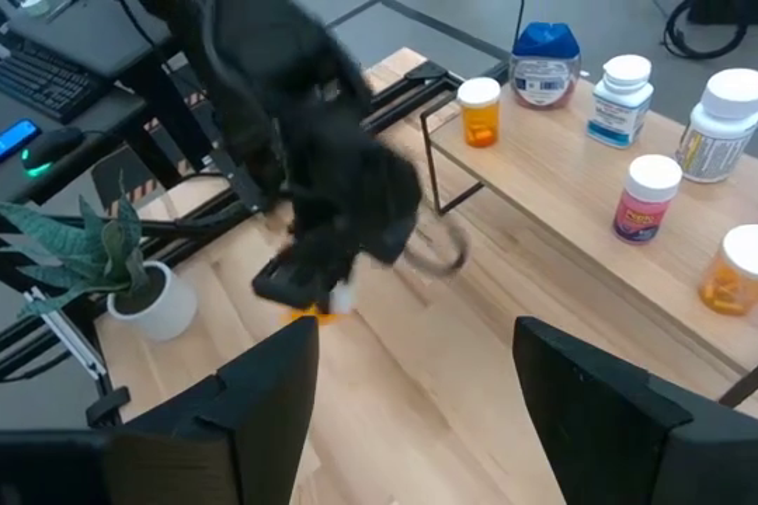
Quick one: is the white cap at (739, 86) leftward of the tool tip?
Nope.
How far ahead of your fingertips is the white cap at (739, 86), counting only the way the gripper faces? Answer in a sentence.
Counting only the direction the gripper points, the white cap at (739, 86) is ahead of the jaw tips by 0.294 metres.
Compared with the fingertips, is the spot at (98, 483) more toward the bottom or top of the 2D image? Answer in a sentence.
The spot at (98, 483) is closer to the bottom edge than the fingertips.
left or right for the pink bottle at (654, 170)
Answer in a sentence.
The pink bottle at (654, 170) lies to the gripper's right.
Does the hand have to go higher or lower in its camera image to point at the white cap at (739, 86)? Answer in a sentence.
To point right at the white cap at (739, 86), the image-frame shift for the gripper is up.
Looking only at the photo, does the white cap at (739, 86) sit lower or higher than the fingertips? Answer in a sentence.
The white cap at (739, 86) is higher in the photo.
